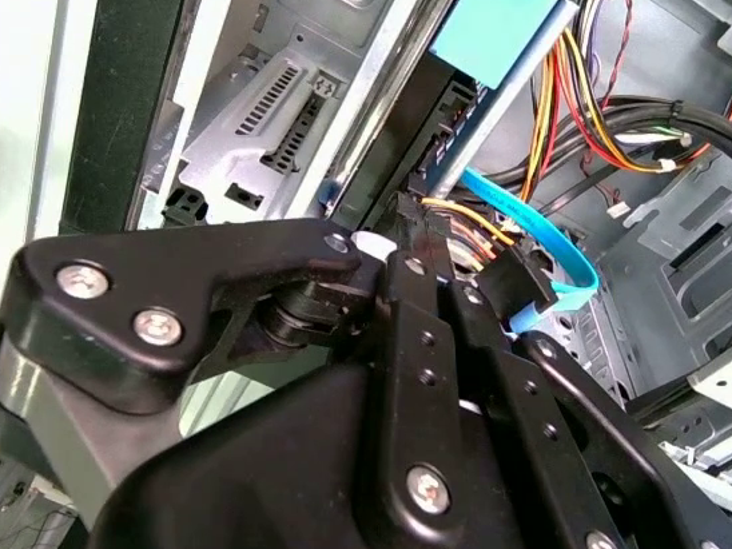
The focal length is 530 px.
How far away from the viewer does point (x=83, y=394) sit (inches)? 2.7 in.
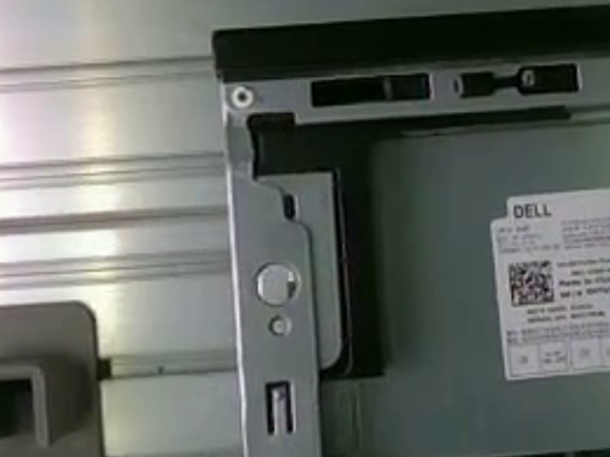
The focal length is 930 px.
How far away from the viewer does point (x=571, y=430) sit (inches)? 8.6 in.
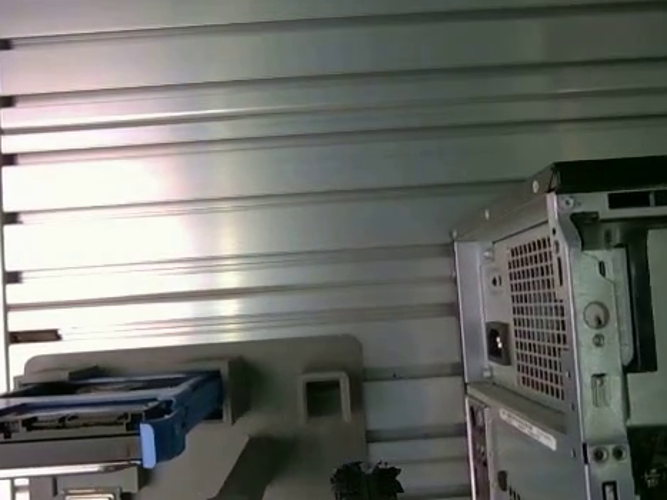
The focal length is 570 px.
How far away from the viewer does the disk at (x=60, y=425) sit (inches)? 8.4 in.
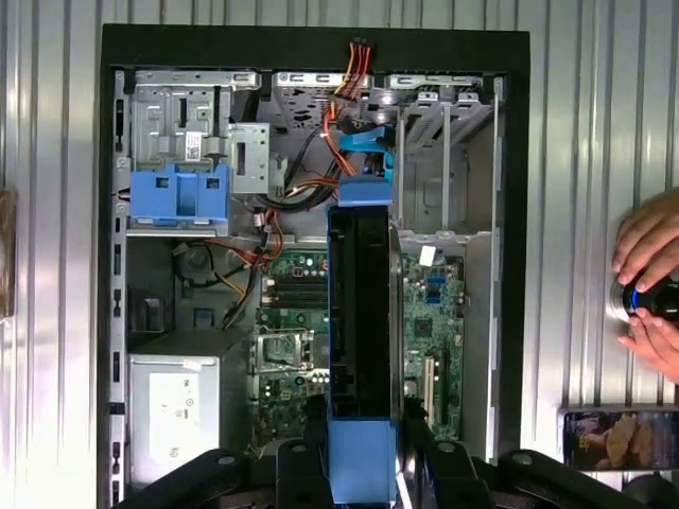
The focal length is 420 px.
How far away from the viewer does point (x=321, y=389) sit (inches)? 19.7 in.
